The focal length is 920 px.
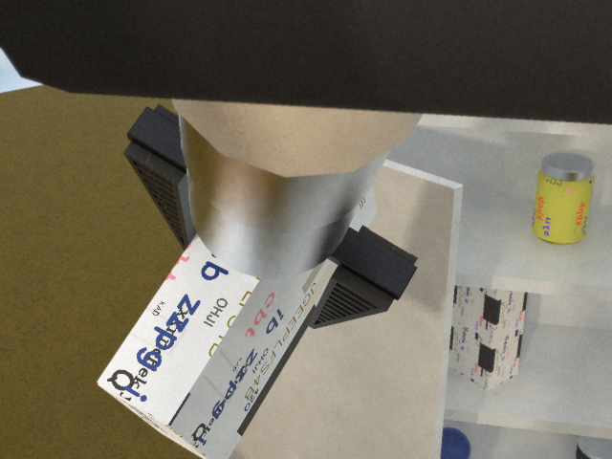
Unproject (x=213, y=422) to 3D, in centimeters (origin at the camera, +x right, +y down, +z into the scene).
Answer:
(-4.3, 9.0, 42.8)

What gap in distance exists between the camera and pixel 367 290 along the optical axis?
0.33 metres

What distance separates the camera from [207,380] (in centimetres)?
40.1

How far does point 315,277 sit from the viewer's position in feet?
1.54

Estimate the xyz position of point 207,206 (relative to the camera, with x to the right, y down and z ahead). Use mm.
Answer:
(-29, -7, 275)

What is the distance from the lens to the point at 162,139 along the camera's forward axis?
332 millimetres

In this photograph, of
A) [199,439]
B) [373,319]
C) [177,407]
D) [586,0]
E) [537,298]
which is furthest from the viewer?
[537,298]

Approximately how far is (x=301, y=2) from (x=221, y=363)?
0.30m

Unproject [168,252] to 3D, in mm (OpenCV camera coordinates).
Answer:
(-446, 76, 2994)

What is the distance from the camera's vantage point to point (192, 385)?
1.278 ft

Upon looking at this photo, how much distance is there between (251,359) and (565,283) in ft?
2.49

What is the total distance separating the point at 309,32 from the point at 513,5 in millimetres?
28

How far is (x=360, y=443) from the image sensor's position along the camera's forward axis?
107.9 cm

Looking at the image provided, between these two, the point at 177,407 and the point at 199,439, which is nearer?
the point at 177,407

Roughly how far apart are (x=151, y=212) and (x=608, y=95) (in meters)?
3.19

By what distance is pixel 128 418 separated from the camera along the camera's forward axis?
2.23 m

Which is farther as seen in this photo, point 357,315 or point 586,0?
point 357,315

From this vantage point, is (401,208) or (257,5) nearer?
(257,5)

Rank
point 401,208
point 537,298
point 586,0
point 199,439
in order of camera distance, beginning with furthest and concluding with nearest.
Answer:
point 537,298 > point 401,208 > point 199,439 > point 586,0

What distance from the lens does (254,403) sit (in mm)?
467

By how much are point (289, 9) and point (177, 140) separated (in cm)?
21.2

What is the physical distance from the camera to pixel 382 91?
5.50 inches

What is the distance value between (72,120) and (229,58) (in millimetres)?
4154
